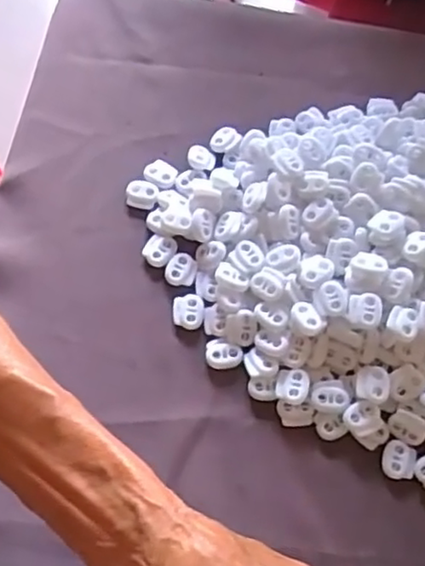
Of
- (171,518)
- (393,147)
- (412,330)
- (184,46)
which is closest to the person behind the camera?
(171,518)

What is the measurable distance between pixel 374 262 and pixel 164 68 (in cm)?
22.0

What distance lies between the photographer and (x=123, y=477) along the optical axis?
27.2cm

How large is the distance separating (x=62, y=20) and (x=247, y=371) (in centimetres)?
29.8

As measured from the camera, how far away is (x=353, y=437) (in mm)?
380

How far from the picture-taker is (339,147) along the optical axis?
0.433m

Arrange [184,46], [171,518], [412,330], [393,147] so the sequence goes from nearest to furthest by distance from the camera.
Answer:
[171,518] < [412,330] < [393,147] < [184,46]

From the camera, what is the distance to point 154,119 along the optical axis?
1.549 ft

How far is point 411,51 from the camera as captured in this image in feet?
1.626

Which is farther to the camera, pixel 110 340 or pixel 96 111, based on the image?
pixel 96 111

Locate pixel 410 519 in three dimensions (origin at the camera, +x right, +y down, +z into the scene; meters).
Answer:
(0.111, 0.134, 0.366)

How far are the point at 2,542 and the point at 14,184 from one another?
22.4 centimetres

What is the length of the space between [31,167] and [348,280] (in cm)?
22.3

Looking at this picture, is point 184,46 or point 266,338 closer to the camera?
point 266,338

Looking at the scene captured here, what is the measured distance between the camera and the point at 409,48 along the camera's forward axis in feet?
1.632

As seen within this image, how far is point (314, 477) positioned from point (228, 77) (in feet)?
0.962

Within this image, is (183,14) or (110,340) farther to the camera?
(183,14)

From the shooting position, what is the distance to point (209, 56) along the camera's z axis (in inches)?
19.36

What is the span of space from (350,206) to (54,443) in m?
0.235

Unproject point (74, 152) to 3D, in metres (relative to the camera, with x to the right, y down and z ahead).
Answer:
(-0.095, -0.089, 0.451)

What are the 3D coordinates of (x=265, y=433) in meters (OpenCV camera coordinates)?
(0.031, 0.089, 0.383)

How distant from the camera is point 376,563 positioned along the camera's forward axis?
0.356m

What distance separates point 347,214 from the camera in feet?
1.350
